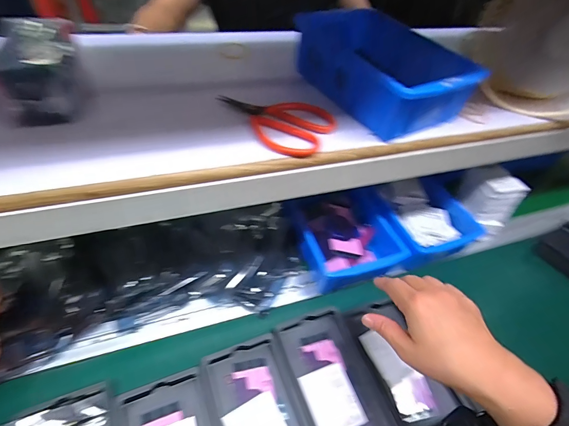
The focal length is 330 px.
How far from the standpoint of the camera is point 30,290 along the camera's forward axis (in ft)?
1.295

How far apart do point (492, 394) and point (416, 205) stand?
34.8 cm

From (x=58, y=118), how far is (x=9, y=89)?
40 millimetres

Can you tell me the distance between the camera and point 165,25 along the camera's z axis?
2.726 feet

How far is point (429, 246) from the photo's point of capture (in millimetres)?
520

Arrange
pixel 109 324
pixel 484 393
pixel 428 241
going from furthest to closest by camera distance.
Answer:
1. pixel 428 241
2. pixel 109 324
3. pixel 484 393

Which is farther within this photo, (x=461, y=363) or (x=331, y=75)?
(x=331, y=75)

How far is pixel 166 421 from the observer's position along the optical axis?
0.355m

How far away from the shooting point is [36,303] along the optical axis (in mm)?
395

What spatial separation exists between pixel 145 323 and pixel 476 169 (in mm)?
549

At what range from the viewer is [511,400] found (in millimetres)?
264

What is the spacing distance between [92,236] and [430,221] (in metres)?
0.527

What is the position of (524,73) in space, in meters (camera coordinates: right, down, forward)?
(0.362, -0.210, 0.501)

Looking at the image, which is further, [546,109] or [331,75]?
[546,109]

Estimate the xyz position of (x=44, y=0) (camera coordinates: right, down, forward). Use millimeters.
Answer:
(-1381, -1226, 1911)

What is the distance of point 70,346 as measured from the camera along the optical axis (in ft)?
1.296

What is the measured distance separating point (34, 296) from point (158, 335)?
15.2 cm

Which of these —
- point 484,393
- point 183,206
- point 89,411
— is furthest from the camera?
point 183,206

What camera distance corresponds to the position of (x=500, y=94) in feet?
1.506

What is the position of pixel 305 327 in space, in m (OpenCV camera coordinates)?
(0.028, 0.153, 0.441)

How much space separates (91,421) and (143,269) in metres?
0.171

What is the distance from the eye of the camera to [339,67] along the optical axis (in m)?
0.369
